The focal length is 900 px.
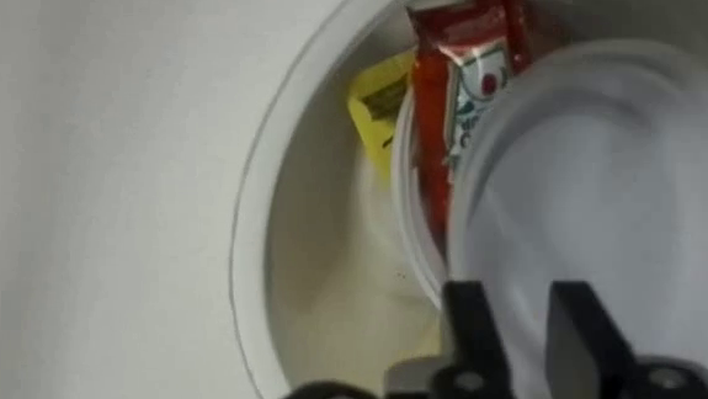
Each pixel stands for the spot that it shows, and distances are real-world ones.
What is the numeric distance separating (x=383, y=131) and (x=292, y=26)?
0.123 ft

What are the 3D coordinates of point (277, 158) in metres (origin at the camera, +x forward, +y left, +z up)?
(0.193, 0.016, 0.009)

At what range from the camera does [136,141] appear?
0.772 feet

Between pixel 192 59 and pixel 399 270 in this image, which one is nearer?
pixel 192 59

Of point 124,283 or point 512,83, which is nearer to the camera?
point 512,83

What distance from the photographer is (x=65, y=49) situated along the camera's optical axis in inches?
8.75

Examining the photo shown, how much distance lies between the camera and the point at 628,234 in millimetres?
226

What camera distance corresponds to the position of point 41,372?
0.800 feet

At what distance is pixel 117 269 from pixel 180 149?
0.120ft

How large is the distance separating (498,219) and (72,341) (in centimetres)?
12.0

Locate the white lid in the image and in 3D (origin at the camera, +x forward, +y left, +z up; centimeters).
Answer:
(615, 196), at (22.4, -6.5, 0.1)

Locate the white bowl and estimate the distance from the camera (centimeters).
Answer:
[251,246], 19.9 centimeters

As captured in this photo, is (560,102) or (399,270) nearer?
(560,102)

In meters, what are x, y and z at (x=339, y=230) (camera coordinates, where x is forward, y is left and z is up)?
(0.261, 0.004, -0.009)

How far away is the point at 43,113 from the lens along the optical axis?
0.737ft

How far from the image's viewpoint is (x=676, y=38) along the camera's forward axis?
238 millimetres

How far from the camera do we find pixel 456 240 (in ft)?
0.690

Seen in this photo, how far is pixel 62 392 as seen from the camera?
0.248m
